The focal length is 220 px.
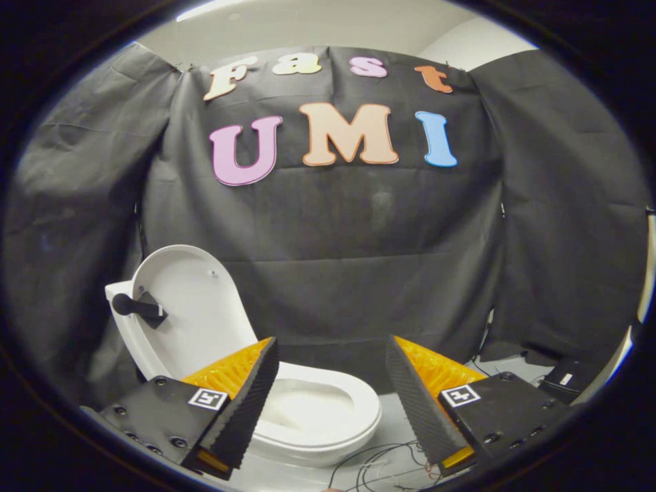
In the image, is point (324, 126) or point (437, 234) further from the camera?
point (437, 234)

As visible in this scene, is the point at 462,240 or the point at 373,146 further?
the point at 462,240

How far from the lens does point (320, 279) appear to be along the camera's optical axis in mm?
767

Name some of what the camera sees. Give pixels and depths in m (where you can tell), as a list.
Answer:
- black handle (137, 305)
- pale floor (395, 417): 0.529 m
- toilet (303, 417)

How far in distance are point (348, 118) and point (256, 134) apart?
34.4cm

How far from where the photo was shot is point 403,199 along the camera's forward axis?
0.748m

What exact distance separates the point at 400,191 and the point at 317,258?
0.401m

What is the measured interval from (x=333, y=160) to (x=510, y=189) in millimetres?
816

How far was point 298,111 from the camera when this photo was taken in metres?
0.686

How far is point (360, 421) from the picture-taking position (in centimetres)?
27.1

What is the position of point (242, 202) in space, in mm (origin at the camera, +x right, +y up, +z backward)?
(-312, 183, -761)

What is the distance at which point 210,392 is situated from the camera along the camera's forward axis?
2.64 inches

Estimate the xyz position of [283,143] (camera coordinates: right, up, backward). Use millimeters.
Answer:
(-161, 418, -712)

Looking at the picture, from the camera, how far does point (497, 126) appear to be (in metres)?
0.706

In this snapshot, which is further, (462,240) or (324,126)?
(462,240)

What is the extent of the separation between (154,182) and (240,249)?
21.49 inches

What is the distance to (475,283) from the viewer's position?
767mm

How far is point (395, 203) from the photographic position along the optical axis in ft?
2.457
